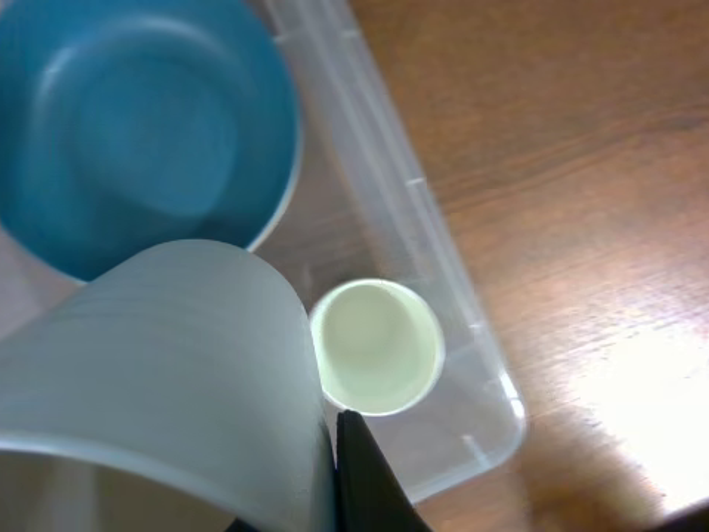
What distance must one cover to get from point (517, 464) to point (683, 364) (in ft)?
0.528

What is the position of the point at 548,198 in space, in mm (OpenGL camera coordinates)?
(155, 54, -389)

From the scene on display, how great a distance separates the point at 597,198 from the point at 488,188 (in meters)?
0.090

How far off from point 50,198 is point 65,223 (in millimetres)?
20

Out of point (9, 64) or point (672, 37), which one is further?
point (672, 37)

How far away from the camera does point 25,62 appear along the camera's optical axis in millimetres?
292

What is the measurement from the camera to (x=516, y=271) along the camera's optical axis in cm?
39.0

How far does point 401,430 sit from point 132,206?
0.269 meters

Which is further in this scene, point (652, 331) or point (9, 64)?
point (652, 331)

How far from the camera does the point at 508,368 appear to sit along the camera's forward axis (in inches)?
15.52

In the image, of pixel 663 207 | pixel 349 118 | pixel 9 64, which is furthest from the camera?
pixel 663 207

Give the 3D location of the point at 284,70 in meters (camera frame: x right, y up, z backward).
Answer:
(-0.043, 0.121, -0.294)

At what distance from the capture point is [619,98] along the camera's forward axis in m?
0.390

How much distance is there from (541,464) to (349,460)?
1.271ft

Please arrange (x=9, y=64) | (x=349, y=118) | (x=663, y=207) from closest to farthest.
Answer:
(x=9, y=64) < (x=349, y=118) < (x=663, y=207)

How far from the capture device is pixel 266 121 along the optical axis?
1.037 feet

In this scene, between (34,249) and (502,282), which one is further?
(502,282)

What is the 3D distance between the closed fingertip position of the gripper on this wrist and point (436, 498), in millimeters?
346

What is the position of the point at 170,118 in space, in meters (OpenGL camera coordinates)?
(-0.131, 0.105, -0.335)

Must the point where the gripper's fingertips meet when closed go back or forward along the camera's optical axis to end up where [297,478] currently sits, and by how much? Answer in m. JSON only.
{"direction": "back", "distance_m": 0.029}

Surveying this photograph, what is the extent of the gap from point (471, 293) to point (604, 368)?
0.129m

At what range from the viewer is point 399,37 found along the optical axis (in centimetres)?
37.3

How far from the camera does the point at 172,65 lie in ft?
1.072

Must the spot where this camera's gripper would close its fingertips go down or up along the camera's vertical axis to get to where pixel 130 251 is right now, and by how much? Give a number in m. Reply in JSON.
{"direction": "up", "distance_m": 0.044}

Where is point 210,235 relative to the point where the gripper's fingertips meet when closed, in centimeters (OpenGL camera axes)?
(-9.8, 5.6, -24.4)

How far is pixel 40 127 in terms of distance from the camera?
0.315 metres

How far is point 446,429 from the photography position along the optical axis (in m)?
0.392
